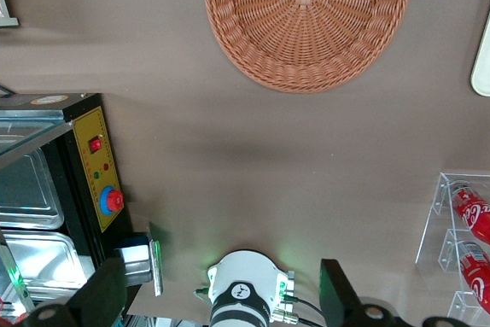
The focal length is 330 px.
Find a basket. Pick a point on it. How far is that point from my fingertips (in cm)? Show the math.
Where the fingertips would meet: pixel (225, 264), depth ≈ 16.3 cm
Basket: pixel (309, 9), depth ≈ 52.1 cm
Ahead = object depth - fingertip depth = 52.1 - 16.3 = 35.8 cm
Right of the fingertips ≈ 10.6 cm
Down from the fingertips ≈ -28.7 cm
Total distance = √(ahead² + right² + down²) = √(35.8² + 10.6² + (-28.7)²) = 47.1 cm
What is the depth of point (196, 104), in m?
0.62
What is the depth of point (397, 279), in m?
0.74
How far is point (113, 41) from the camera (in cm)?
59.2
